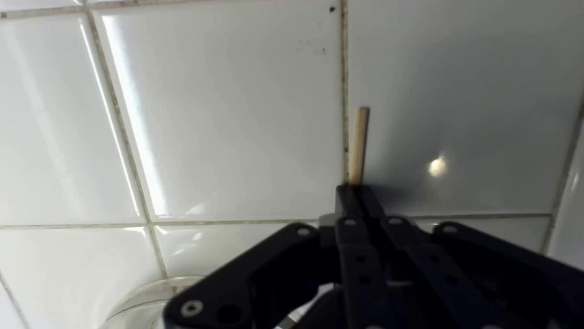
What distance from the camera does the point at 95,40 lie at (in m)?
0.152

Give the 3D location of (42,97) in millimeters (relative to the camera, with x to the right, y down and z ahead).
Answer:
(-124, -34, 165)

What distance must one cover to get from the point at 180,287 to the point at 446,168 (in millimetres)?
161

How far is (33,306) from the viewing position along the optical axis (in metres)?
0.222

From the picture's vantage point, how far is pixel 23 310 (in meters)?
0.225

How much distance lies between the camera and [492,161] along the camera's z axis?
0.518 ft

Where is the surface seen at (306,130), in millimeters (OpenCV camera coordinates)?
(6, -18, 160)

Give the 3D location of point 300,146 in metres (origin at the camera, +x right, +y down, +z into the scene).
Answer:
(0.003, -0.010, 0.163)

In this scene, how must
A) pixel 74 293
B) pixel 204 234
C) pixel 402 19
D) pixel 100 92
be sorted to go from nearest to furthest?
1. pixel 402 19
2. pixel 100 92
3. pixel 204 234
4. pixel 74 293

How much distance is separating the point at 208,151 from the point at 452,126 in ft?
0.384

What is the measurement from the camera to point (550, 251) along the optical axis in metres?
0.174

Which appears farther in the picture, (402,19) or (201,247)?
(201,247)

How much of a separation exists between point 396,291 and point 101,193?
0.534 feet

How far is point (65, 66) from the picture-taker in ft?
0.518

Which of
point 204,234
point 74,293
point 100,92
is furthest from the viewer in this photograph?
point 74,293

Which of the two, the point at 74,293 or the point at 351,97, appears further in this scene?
the point at 74,293

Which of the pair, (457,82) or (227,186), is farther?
(227,186)

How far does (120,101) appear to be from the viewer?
0.162 meters

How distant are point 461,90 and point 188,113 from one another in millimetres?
126

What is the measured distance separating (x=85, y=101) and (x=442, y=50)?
16.7 cm

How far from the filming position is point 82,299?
21.5 centimetres

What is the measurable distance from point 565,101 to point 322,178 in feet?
0.365

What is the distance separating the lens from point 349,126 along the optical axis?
157 millimetres
